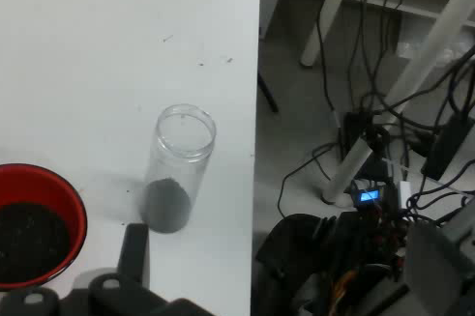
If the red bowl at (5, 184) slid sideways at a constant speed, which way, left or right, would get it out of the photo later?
Right.
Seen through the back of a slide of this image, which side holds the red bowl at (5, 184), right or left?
Right.
